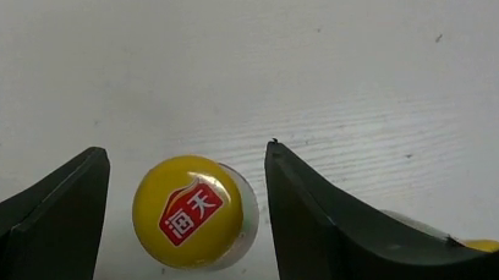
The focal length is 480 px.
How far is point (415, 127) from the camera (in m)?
0.332
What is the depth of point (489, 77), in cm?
33.9
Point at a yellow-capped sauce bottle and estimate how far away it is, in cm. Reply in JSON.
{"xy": [195, 212], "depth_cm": 13.9}
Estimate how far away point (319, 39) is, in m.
0.352
